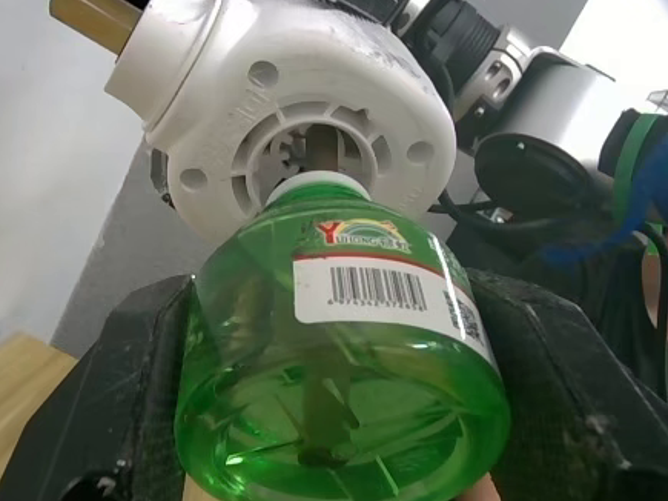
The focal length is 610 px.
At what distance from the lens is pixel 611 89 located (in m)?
0.268

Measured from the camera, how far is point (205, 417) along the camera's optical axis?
0.241ft

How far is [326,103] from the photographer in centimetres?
11.9

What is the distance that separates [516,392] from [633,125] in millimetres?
225

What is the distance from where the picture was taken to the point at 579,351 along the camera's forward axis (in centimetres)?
7.2

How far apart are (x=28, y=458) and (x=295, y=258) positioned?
0.125 ft

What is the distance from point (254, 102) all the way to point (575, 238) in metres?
0.218

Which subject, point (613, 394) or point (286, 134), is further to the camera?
point (286, 134)

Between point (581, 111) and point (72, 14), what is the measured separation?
20.5 centimetres

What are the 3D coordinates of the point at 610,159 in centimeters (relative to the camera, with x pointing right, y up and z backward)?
(11.7, 3.9, -26.7)

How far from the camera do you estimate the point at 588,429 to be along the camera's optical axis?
63mm

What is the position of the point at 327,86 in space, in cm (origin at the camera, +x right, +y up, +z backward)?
(-0.1, 3.1, -11.5)

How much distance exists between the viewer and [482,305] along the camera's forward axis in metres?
0.086

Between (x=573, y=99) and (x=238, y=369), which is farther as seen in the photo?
(x=573, y=99)

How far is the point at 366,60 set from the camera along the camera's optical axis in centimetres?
11.4

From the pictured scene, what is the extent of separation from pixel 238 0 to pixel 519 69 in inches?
7.15

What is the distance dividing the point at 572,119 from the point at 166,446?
239 millimetres

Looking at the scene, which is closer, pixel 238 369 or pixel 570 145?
pixel 238 369

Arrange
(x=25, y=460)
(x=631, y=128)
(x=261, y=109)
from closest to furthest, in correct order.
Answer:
1. (x=25, y=460)
2. (x=261, y=109)
3. (x=631, y=128)

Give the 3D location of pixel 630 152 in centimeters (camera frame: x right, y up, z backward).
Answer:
(12.2, 4.1, -26.1)

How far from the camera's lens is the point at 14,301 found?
56.6cm

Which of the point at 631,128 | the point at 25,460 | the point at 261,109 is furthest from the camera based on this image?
the point at 631,128

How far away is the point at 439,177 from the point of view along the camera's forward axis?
134 millimetres
